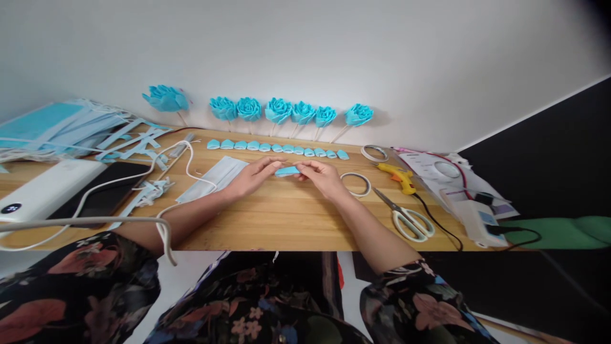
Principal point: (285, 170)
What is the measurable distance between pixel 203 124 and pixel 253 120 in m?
0.171

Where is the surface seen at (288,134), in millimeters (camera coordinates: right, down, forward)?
(10, -153, 478)

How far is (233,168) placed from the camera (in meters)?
0.363

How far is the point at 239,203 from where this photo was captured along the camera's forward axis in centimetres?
31.2

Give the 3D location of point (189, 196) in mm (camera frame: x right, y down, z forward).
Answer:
(-194, 68, 303)

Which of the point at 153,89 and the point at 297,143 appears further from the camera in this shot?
the point at 297,143

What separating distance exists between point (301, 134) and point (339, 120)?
0.118m

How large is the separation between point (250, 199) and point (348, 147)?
15.29 inches

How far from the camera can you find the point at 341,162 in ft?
1.469

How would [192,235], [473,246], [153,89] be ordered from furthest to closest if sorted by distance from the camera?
[473,246]
[153,89]
[192,235]

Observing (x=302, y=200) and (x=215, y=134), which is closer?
(x=302, y=200)

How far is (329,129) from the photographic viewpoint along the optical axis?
1.495 feet

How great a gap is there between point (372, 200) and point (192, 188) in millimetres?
418

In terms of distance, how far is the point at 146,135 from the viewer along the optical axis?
372 mm

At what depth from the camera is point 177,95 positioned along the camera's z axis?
1.031 feet

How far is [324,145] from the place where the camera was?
1.601 feet

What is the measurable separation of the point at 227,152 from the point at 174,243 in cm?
26.8

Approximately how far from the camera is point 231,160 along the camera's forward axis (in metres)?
0.376

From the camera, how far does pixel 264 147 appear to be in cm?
42.2

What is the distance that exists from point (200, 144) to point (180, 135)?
7.1 cm

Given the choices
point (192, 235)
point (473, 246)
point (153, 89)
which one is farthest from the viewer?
point (473, 246)

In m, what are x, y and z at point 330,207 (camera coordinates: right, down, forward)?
(0.100, 0.107, 0.335)

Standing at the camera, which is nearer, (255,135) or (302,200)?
(302,200)
